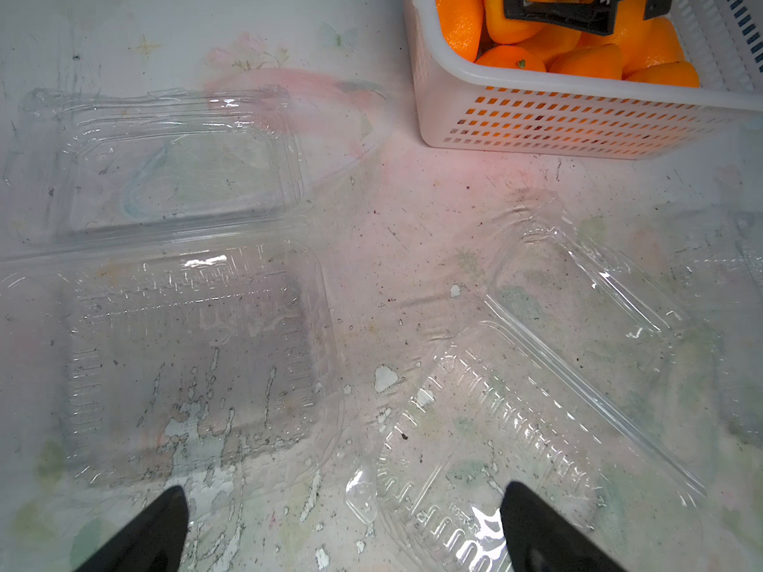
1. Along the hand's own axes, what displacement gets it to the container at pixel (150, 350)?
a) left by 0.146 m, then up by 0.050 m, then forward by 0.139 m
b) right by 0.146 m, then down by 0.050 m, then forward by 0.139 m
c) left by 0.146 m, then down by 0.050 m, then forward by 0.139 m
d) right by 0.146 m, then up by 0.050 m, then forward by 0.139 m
c)
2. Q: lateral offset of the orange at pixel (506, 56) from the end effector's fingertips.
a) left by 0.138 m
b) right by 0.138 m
b)
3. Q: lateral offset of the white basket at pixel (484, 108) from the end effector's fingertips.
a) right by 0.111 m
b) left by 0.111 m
a)
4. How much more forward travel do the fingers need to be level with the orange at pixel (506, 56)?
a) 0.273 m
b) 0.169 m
a)
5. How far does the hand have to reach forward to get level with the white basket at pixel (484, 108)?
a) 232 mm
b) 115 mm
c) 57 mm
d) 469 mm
a)
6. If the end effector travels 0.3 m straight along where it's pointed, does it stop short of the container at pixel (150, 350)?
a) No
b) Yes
a)
